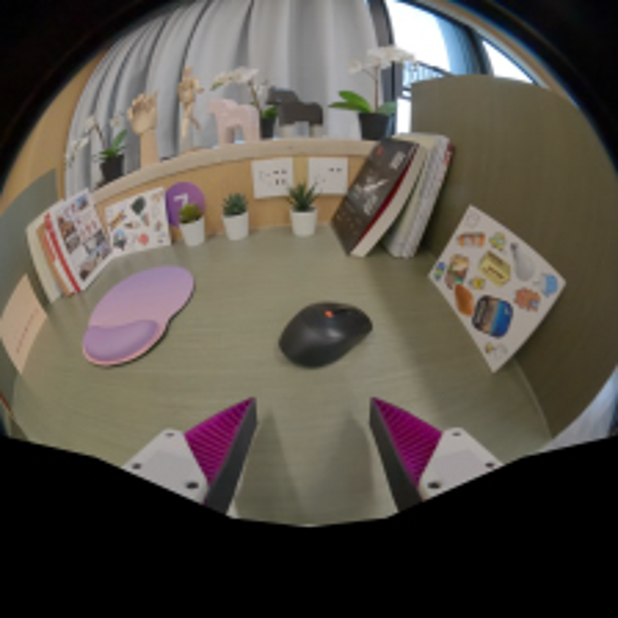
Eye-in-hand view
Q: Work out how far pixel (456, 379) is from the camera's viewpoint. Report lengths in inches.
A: 9.0 inches.
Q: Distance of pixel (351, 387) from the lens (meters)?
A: 0.231 meters.
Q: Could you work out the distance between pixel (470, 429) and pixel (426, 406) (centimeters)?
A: 5.9 centimeters.
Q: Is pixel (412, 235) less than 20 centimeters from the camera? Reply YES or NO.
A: NO.
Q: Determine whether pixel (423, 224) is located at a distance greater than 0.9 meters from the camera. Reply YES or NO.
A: NO.
